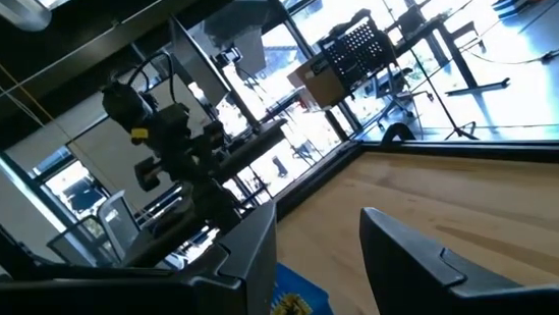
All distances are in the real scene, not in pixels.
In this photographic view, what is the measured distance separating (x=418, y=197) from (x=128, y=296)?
1.658ft

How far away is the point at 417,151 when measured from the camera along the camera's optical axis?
610mm

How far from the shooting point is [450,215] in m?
0.40

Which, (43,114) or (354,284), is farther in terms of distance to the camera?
(43,114)

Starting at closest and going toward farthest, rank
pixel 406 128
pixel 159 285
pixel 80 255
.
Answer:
1. pixel 159 285
2. pixel 406 128
3. pixel 80 255

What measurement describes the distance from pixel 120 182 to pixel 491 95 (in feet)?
11.49

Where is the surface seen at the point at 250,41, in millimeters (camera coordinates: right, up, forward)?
(-265, 1098, 3154)

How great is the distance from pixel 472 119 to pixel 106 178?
10.916 feet

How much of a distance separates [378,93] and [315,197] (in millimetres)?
3240

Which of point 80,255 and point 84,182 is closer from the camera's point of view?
point 80,255

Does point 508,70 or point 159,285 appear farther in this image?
point 508,70

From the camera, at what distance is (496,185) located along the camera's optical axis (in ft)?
1.30

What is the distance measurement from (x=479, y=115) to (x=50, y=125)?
3827 mm

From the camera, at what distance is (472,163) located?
0.47m

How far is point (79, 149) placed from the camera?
3.16 metres

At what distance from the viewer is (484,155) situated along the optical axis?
459mm

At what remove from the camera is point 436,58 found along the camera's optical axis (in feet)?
11.65

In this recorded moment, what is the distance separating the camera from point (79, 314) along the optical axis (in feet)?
0.12

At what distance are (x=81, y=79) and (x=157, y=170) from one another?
3.26m

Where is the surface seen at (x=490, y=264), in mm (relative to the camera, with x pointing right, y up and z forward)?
(204, -103, 306)

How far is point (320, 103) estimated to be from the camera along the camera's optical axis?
253.2 centimetres

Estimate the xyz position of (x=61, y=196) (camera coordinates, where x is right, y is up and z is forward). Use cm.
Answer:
(-208.2, -37.1, 323.5)

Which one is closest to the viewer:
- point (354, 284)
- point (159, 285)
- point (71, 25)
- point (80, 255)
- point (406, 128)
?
point (159, 285)
